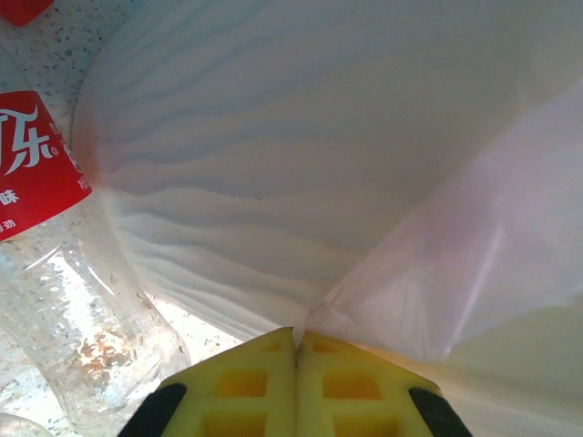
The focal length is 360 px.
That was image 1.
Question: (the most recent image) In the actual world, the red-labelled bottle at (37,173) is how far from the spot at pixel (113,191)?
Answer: Around 4.6 centimetres

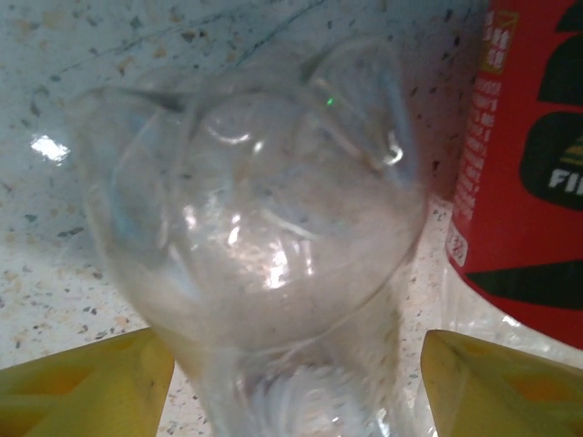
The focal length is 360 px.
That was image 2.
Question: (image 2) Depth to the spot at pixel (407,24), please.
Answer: Around 9.1 centimetres

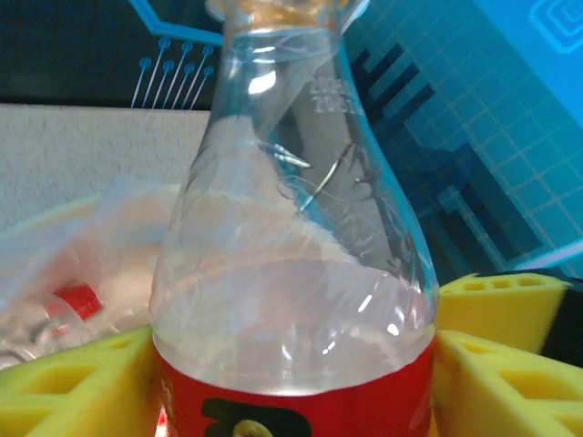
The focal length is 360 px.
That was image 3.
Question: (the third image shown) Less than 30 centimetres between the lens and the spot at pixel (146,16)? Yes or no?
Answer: No

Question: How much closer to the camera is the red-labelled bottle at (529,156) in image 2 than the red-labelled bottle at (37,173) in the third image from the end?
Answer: 6.2 centimetres

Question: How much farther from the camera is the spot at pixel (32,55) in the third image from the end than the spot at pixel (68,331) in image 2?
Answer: 6.4 centimetres

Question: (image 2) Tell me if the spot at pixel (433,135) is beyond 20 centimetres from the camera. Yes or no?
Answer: No

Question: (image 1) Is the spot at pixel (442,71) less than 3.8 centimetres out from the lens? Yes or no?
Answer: No

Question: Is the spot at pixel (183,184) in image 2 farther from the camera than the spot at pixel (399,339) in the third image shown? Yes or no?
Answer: Yes

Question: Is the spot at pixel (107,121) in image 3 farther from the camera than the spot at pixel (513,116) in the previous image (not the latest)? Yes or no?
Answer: Yes

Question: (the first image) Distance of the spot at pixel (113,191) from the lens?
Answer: Around 17.5 centimetres

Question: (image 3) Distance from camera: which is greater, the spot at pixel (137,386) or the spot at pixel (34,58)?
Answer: The spot at pixel (34,58)

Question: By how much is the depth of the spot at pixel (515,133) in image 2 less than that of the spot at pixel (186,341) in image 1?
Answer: 17.7 centimetres

